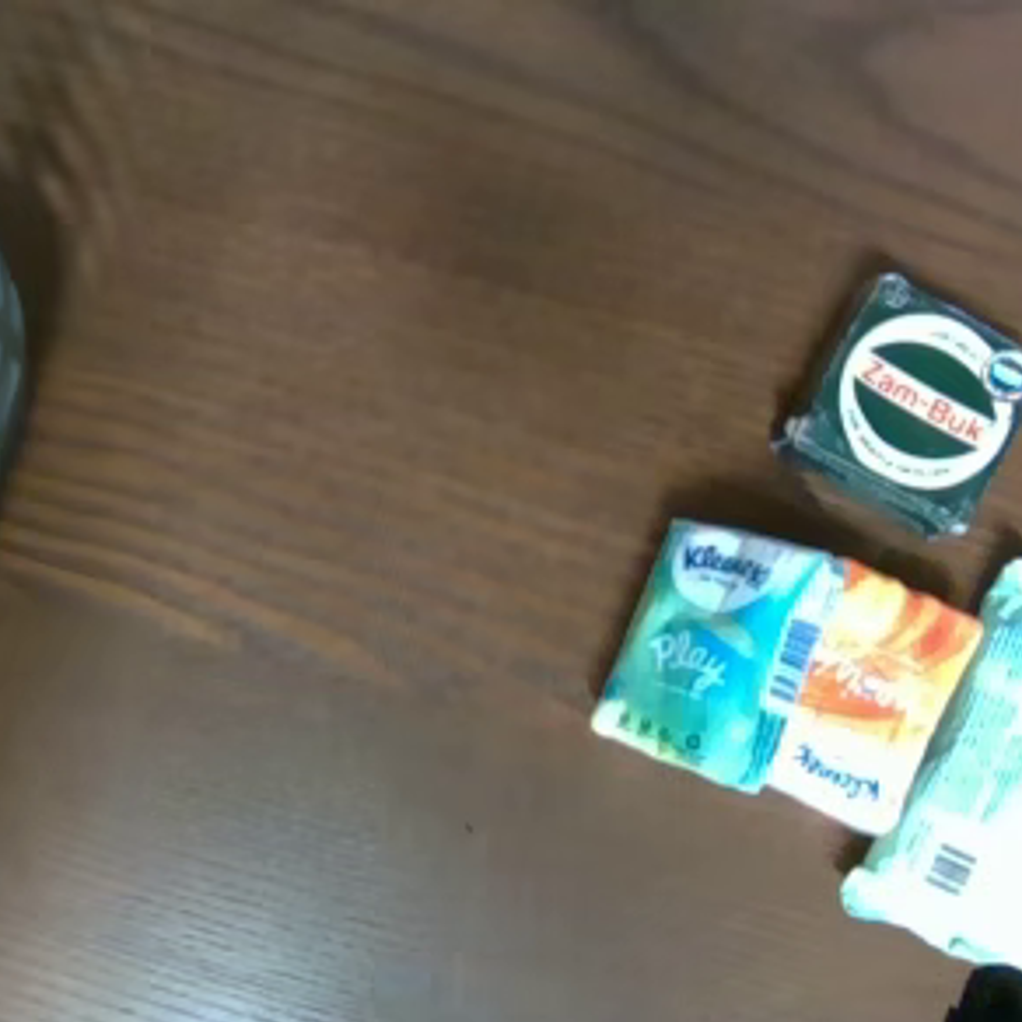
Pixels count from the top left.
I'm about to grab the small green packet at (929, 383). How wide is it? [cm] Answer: 6.2 centimetres wide.
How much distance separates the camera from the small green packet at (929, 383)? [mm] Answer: It's roughly 358 millimetres from the lens.
